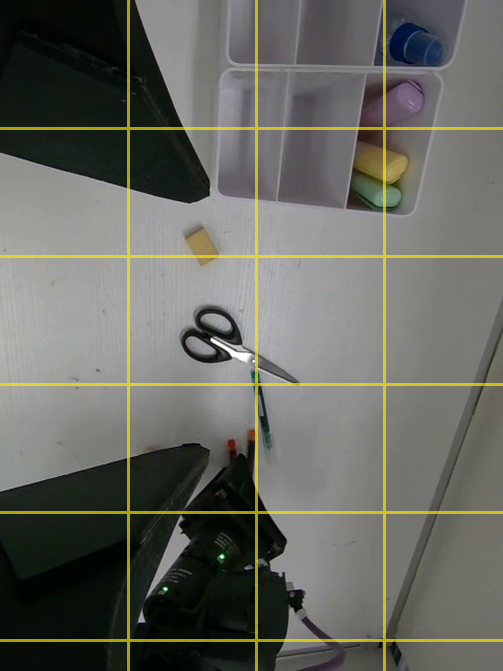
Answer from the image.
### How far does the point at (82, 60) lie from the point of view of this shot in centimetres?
7.6 cm

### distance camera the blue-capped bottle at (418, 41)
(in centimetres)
28.0 cm

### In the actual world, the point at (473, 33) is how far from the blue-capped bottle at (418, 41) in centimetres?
17.0 cm

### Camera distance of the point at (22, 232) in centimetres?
39.0 cm

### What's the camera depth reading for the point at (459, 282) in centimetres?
49.3 cm

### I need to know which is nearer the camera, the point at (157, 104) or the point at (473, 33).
the point at (157, 104)

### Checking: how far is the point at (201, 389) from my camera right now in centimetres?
49.0 cm

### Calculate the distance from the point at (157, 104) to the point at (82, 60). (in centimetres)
2.2 cm

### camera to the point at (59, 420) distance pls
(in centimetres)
47.4 cm

